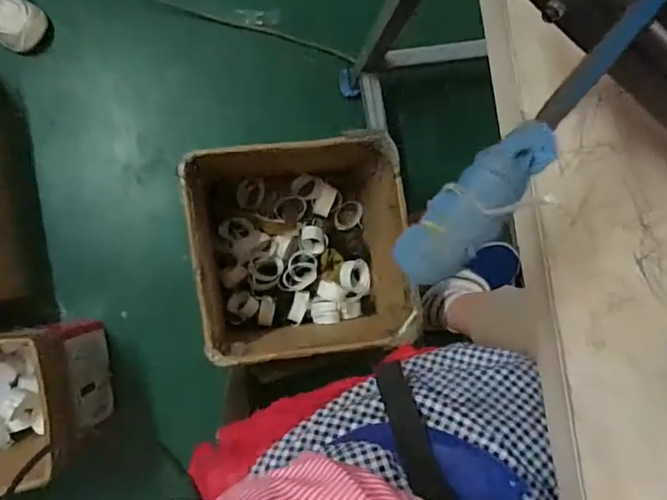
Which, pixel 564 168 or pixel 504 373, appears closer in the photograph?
pixel 564 168

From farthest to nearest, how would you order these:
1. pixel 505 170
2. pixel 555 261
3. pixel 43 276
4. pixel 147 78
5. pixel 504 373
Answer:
pixel 147 78, pixel 43 276, pixel 504 373, pixel 555 261, pixel 505 170

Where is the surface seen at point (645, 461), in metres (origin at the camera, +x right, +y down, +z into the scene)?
(0.181, 0.124, 0.307)

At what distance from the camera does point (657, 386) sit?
30.8 centimetres

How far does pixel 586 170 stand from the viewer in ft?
1.001

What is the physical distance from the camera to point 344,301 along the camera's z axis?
2.906 ft

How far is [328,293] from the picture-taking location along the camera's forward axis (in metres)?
0.883

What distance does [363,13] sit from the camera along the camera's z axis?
0.912 metres

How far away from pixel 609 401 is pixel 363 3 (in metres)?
0.805

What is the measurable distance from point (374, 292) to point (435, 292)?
107 mm

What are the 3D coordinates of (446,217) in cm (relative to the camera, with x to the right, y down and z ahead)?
(4.5, -1.3, 20.8)

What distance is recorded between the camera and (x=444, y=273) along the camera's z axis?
0.680 ft

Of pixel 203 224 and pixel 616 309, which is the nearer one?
pixel 616 309

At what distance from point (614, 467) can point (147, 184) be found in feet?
2.700

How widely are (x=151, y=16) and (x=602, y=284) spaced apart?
0.904 metres

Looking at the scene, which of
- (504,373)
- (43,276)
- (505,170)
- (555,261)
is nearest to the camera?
(505,170)

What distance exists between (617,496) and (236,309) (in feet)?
2.116

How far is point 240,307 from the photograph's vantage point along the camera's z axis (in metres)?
0.857

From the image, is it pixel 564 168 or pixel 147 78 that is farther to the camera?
pixel 147 78

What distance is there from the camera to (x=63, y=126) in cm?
87.3

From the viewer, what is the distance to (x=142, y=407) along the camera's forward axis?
903 millimetres

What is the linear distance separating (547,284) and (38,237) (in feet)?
2.736

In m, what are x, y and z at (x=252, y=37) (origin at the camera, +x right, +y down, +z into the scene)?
(-0.153, -0.397, 0.941)
